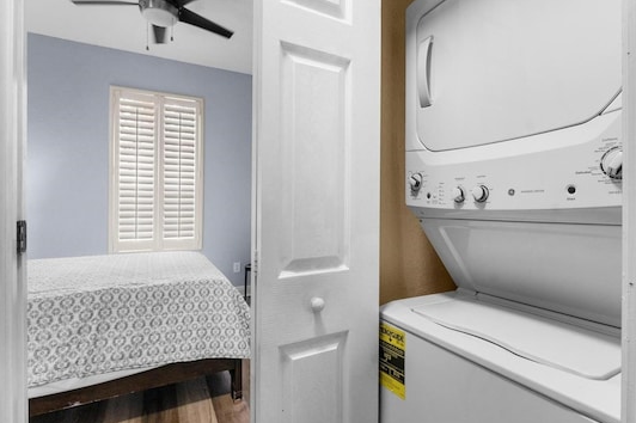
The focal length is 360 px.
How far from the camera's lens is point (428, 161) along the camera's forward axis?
3.75 feet

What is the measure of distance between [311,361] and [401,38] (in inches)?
45.8

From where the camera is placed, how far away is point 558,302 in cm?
100

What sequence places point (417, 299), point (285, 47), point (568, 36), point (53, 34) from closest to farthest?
point (568, 36)
point (285, 47)
point (417, 299)
point (53, 34)

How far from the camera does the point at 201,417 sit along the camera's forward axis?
6.76 ft

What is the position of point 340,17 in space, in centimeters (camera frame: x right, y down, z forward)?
(7, -61, 112)

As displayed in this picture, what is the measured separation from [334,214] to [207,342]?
54.9 inches

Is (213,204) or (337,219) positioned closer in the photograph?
(337,219)

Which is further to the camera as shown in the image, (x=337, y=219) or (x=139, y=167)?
(x=139, y=167)

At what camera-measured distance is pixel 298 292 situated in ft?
3.50

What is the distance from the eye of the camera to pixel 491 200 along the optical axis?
3.11 ft

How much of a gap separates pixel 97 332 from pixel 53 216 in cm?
237

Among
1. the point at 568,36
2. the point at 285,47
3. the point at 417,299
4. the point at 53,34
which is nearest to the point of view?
the point at 568,36

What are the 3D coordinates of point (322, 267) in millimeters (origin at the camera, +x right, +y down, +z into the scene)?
(14, 170, 1119)

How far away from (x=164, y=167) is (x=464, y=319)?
3.82m

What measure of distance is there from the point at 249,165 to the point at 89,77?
1859 mm

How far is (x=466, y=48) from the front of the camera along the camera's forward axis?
3.37 ft

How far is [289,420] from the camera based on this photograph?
1.06m

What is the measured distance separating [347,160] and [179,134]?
3539 millimetres

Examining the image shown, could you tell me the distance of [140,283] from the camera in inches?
83.2

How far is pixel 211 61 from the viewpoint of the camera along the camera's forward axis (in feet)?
13.5

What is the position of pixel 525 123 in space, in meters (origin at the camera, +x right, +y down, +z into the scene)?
(0.51, -0.21, 0.87)

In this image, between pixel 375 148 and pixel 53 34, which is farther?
pixel 53 34
